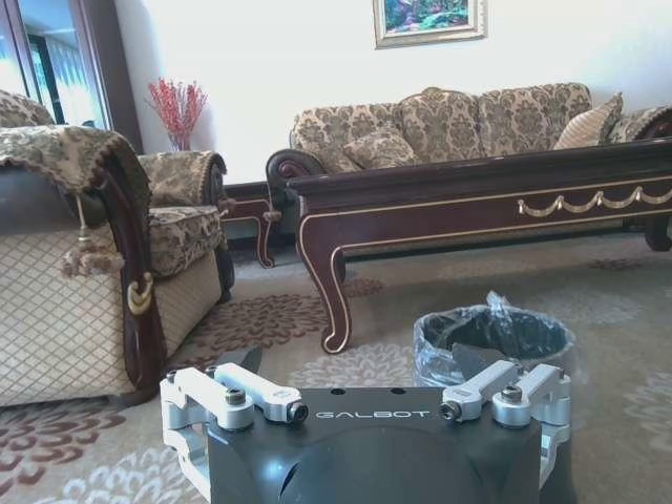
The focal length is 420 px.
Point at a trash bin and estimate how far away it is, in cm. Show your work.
Position in the image: (528, 336)
Endpoints: (414, 343), (570, 331)
Span in the image = √((570 - 414)² + (343 - 331)²) = 156 px
Real span ≈ 22.6 cm
Depth = focal length · real span / span in the image = 420 · 22.6 / 156 = 60.8 cm
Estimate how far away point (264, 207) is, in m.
2.351
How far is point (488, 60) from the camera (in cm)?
301.2
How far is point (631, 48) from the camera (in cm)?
299.2
